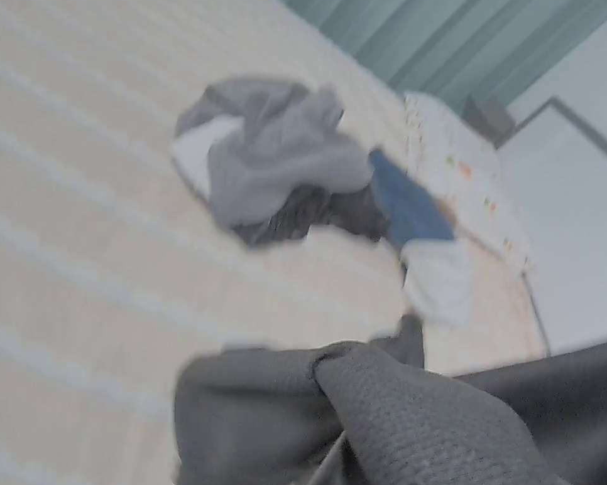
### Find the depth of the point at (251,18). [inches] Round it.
30 in

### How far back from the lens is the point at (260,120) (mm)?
395 mm

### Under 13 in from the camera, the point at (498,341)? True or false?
false

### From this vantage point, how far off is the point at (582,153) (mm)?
723 mm

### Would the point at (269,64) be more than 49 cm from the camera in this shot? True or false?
true

